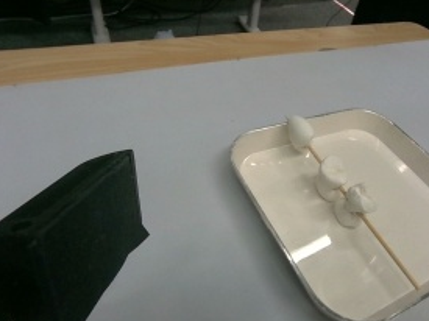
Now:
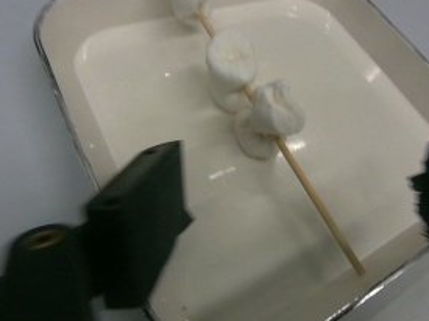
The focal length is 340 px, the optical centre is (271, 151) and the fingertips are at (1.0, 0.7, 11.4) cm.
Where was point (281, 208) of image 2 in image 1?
[365, 255]
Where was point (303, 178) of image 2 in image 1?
[379, 237]
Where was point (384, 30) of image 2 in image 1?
[413, 148]
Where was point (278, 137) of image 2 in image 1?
[362, 214]
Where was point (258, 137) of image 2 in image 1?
[350, 215]
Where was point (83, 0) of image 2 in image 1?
[247, 139]
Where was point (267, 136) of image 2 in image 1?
[355, 214]
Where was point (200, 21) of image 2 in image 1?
[308, 149]
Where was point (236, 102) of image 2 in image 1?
[334, 195]
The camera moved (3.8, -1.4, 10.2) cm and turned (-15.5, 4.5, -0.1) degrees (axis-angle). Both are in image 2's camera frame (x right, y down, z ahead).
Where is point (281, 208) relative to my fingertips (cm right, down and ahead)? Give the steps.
Same point in image 1: (365, 255)
Lens distortion: small
Corrected for the turn = (365, 255) rotated by (15.5, -4.5, 0.1) degrees = (333, 159)
Disparity in x = 333 - 281 = 52 px
Pixels from centre = 333 - 271 = 62 px
Depth = (focal length × move right - pixels from centre × move ahead) / disparity = (340 × 3.8 - 62 × 10.2) / 52 = (1292 - 632.4) / 52 = 659.6 / 52 = 12.7 cm
Right of the camera = (x - centre x) × depth / focal length = (281 - 271) × 12.7 / 340 = 0.4 cm
Down from the camera = (y - centre y) × depth / focal length = (208 - 151) × 12.7 / 340 = 2.1 cm
Offset = (right, down, depth) - fingertips = (0.4, 2.1, 12.7) - (1.0, 0.7, 11.4) = (-0.6, 1.4, 1.3) cm
Between the fingers? maybe
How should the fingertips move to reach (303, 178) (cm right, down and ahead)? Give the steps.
Same point in image 1: (379, 237)
Lens distortion: small
Corrected for the turn = (379, 237) rotated by (15.5, -4.5, 0.1) degrees = (347, 143)
Disparity in x = 347 - 303 = 44 px
Pixels from centre = 347 - 271 = 76 px
Depth = (focal length × move right - pixels from centre × move ahead) / disparity = (340 × 3.8 - 76 × 10.2) / 44 = (1292 - 775.2) / 44 = 516.8 / 44 = 11.7 cm
Right of the camera = (x - centre x) × depth / focal length = (303 - 271) × 11.7 / 340 = 1.1 cm
Down from the camera = (y - centre y) × depth / focal length = (178 - 151) × 11.7 / 340 = 0.9 cm
Offset = (right, down, depth) - fingertips = (1.1, 0.9, 11.7) - (1.0, 0.7, 11.4) = (0.1, 0.2, 0.3) cm
Between the fingers? yes
